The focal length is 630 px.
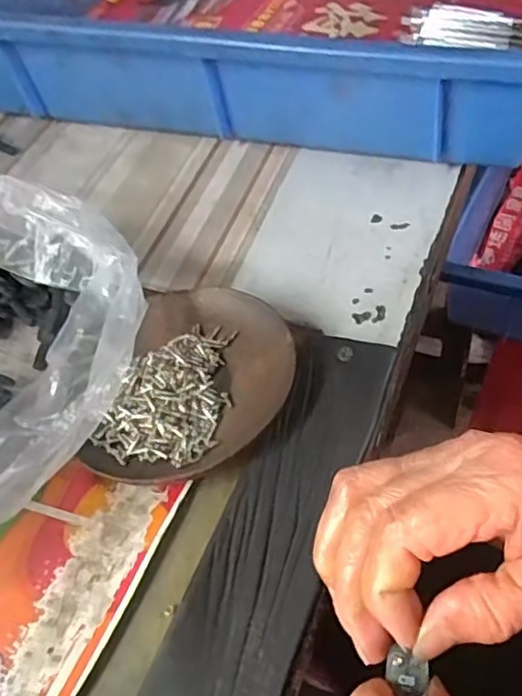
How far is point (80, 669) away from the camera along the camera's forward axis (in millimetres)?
241

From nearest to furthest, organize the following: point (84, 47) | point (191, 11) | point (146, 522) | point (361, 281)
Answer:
1. point (146, 522)
2. point (361, 281)
3. point (84, 47)
4. point (191, 11)

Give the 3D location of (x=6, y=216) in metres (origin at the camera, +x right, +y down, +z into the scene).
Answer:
(-0.132, -0.066, 0.370)

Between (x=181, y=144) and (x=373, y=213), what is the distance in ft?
0.54

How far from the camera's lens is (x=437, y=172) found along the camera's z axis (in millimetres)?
418

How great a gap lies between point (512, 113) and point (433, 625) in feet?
0.99

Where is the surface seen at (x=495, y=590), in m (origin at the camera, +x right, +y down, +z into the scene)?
(0.075, 0.077, 0.183)

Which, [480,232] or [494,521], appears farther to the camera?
[480,232]

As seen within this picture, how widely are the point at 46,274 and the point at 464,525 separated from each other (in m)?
0.27

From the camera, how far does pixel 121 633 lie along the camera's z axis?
249mm

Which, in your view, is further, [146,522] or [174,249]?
[174,249]

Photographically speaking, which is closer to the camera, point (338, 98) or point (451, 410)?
point (338, 98)

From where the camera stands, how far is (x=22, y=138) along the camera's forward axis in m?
0.52

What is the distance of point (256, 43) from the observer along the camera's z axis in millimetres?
393

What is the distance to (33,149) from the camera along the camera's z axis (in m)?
0.50

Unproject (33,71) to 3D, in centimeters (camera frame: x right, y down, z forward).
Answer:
(-15.1, -18.4, 48.7)

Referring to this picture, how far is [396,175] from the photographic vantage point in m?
0.42

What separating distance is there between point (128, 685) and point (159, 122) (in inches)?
15.04

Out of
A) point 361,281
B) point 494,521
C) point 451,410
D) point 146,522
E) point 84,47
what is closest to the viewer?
point 494,521

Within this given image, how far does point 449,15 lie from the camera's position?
0.53m

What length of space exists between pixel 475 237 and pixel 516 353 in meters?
0.14

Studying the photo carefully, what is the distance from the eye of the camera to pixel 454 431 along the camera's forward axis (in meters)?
1.04

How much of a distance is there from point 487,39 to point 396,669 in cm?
48.0
